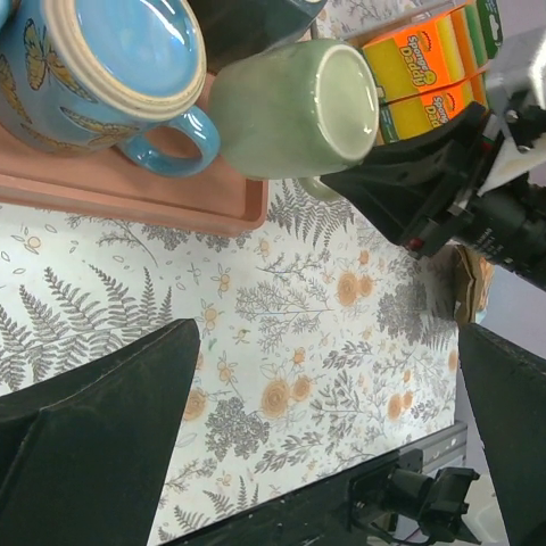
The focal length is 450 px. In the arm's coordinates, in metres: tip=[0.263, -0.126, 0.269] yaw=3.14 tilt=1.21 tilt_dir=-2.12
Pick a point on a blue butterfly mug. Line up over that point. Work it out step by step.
Blue butterfly mug: at (81, 76)
Spot straight below the gripper: (32, 313)
Error right in the image ≈ -0.030 m, ignoring height (the point only appears right of the landing spot because of the viewpoint)
Error up in the image ≈ 0.112 m
Image right, in the arm's axes = (cos(yaw), sin(yaw)) = (cos(3.14), sin(3.14)) = (-1.000, 0.002)
Image up, in the arm's axes = (-sin(yaw), cos(yaw)) = (-0.002, -1.000)
Move = error right × image right + error up × image up = -0.030 × (-1.000, 0.002) + 0.112 × (-0.002, -1.000) = (0.030, -0.112) m
Target = tip + move = (0.263, -0.126) + (0.030, -0.112) = (0.293, -0.238) m
Length of the move = √(0.030² + (-0.112)²) = 0.116 m
Already lined up (within 0.02 m)? 0.116 ≥ 0.02, so no
